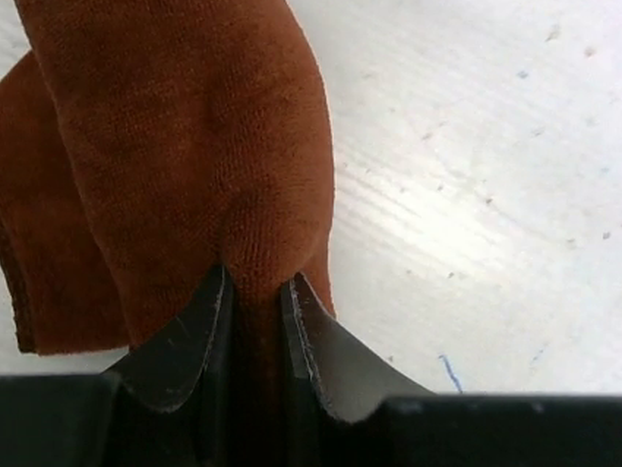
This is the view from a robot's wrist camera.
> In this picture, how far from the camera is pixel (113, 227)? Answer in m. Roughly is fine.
0.14 metres, roughly.
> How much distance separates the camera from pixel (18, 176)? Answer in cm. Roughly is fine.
Looks like 16 centimetres.
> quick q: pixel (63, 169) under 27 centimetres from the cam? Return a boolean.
true
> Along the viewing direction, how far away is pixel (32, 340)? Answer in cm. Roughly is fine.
I'd say 17 centimetres.
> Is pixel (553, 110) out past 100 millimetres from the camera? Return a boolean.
true
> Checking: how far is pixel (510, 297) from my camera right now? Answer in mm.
That's 213 millimetres.
